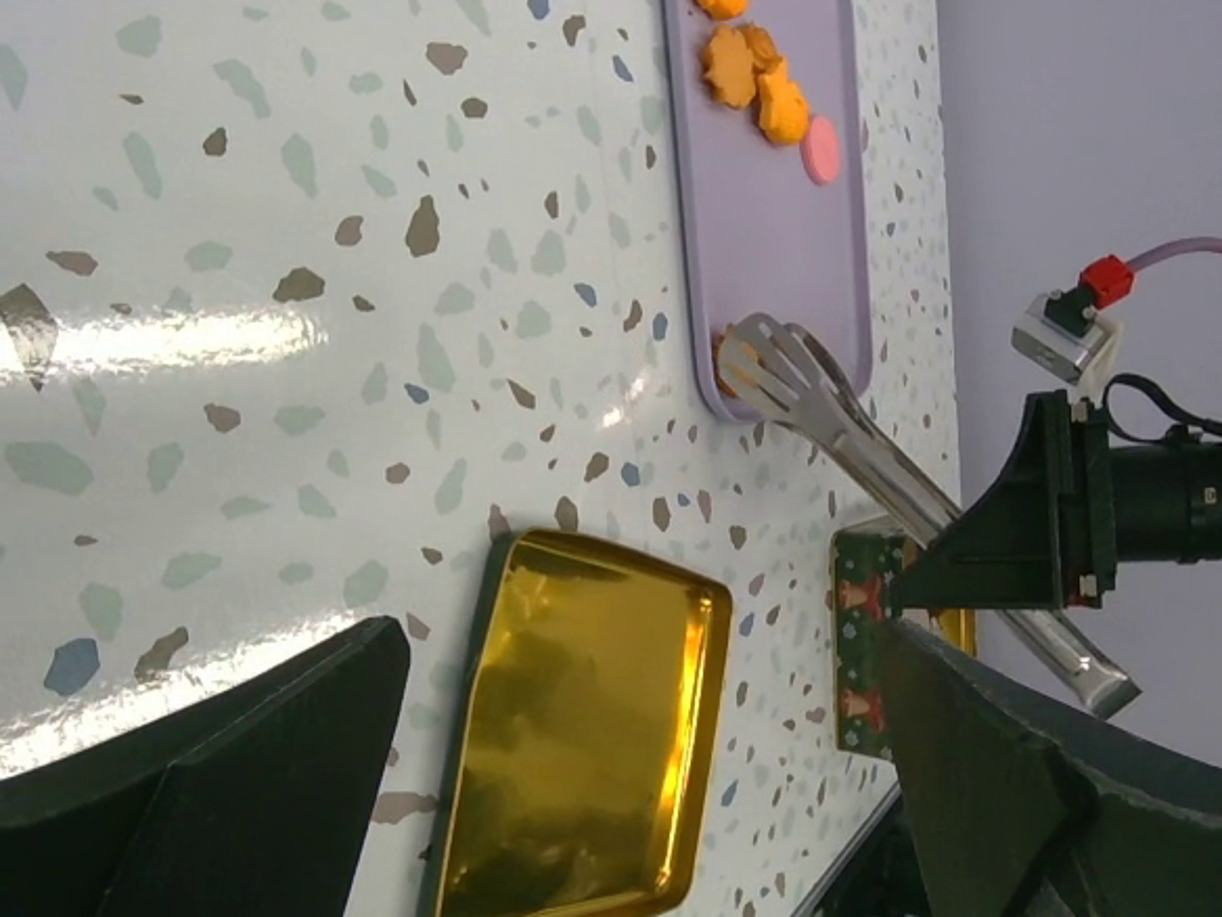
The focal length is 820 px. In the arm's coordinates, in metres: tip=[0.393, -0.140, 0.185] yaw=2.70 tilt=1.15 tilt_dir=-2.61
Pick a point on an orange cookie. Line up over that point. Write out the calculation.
Orange cookie: pixel (727, 59)
Spot straight below the gripper: (217, 577)
Error right in the picture ≈ 0.255 m
Error up in the picture ≈ 0.270 m
Picture right, in the arm's axes = (cos(yaw), sin(yaw)) = (cos(2.70), sin(2.70)) = (-0.904, 0.427)
Picture up, in the arm's axes = (-sin(yaw), cos(yaw)) = (-0.427, -0.904)
Move = error right · picture right + error up · picture up = 0.255 · (-0.904, 0.427) + 0.270 · (-0.427, -0.904) = (-0.346, -0.135) m
Goal = tip + move = (0.393, -0.140) + (-0.346, -0.135) = (0.047, -0.275) m
Distance to move = √((-0.346)² + (-0.135)²) = 0.371 m
Already lined up (within 0.02 m)? 0.371 ≥ 0.02, so no
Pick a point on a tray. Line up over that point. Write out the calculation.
Tray: pixel (578, 767)
Spot straight below the gripper: (217, 577)
Error right in the picture ≈ 0.166 m
Error up in the picture ≈ -0.102 m
Picture right, in the arm's axes = (cos(yaw), sin(yaw)) = (cos(2.70), sin(2.70)) = (-0.904, 0.427)
Picture up, in the arm's axes = (-sin(yaw), cos(yaw)) = (-0.427, -0.904)
Move = error right · picture right + error up · picture up = 0.166 · (-0.904, 0.427) + (-0.102) · (-0.427, -0.904) = (-0.107, 0.163) m
Goal = tip + move = (0.393, -0.140) + (-0.107, 0.163) = (0.286, 0.023) m
Distance to move = √((-0.107)² + 0.163²) = 0.195 m
Already lined up (within 0.02 m)? 0.195 ≥ 0.02, so no
